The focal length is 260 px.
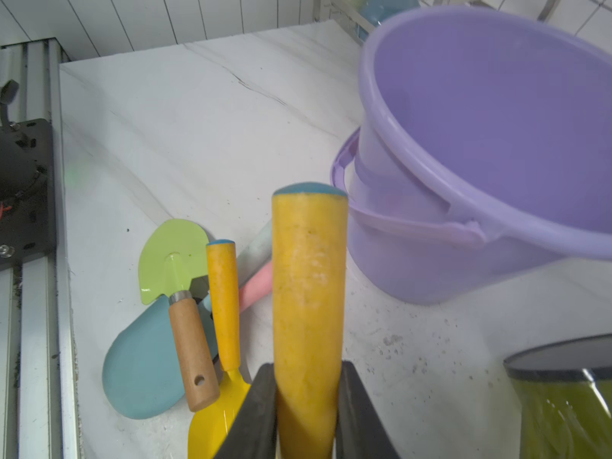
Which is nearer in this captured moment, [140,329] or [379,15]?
[140,329]

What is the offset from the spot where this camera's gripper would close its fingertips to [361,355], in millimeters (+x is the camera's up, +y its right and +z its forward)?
(-62, 53, 152)

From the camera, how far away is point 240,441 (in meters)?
0.061

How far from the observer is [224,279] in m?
0.222

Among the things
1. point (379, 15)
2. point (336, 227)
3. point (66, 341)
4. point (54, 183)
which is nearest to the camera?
point (336, 227)

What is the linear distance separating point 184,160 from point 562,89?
39.6 cm

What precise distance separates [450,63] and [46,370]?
440mm

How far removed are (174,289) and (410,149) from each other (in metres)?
0.225

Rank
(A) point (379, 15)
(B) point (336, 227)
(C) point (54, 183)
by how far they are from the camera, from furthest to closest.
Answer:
1. (A) point (379, 15)
2. (C) point (54, 183)
3. (B) point (336, 227)

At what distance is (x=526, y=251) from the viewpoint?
129 millimetres

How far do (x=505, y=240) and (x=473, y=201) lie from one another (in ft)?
0.096

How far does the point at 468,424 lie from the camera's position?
228 millimetres

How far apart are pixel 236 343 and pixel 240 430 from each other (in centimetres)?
16.8

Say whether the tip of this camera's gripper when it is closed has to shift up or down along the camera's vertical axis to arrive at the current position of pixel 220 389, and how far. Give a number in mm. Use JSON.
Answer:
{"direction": "down", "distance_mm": 75}

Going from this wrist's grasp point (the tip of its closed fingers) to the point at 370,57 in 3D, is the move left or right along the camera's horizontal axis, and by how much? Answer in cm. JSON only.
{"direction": "right", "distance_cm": 4.0}

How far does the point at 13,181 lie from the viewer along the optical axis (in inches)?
10.69

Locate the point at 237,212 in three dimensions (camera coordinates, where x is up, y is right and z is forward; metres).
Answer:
(0.020, -0.083, 0.312)

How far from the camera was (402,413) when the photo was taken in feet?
0.748

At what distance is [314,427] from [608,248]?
0.464ft

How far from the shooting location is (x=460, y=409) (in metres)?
0.233

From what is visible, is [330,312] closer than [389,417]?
Yes

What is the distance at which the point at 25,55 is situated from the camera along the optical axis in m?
0.422

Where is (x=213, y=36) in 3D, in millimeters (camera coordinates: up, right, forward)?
(378, -193, 538)

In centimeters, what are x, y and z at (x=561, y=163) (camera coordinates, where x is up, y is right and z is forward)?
(5.2, 21.7, 21.8)

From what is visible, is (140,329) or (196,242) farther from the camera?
(196,242)

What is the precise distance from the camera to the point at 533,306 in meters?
0.286

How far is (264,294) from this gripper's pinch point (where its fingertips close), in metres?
0.152
